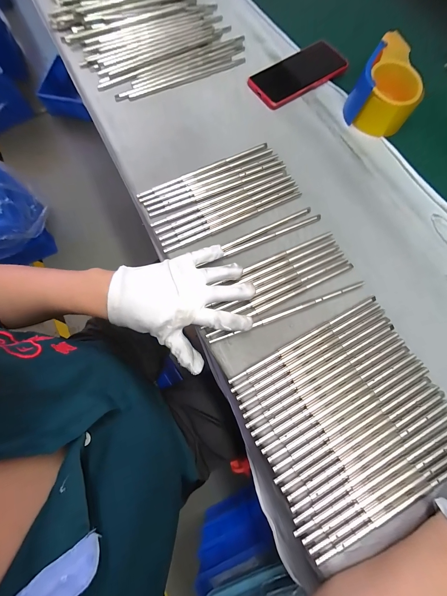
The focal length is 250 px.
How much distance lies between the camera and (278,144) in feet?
1.261

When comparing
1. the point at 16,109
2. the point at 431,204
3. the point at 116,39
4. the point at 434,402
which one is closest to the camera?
the point at 434,402

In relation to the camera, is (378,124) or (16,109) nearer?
(378,124)

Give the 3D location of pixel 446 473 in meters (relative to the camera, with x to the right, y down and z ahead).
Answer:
(0.236, 0.186, 0.264)

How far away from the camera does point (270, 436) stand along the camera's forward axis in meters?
0.276

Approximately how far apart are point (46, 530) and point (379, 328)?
350 mm

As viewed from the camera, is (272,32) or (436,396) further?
(272,32)

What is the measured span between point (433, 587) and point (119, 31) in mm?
817

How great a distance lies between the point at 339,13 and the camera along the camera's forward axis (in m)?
0.570

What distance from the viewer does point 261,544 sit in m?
0.597

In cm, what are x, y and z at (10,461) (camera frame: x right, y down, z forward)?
(-13.5, 10.4, 15.8)

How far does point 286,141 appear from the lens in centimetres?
38.8

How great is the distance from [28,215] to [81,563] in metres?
1.157

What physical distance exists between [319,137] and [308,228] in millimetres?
161

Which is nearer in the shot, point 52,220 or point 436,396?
point 436,396

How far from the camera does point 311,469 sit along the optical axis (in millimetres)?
266

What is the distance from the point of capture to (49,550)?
133mm

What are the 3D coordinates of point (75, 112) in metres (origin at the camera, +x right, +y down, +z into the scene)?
(-0.746, -0.940, 1.259)

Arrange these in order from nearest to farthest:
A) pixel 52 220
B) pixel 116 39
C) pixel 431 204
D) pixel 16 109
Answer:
pixel 431 204 → pixel 116 39 → pixel 16 109 → pixel 52 220

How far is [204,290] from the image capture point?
0.969ft

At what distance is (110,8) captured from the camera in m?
0.435

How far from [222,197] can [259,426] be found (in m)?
0.304

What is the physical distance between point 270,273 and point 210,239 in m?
0.096
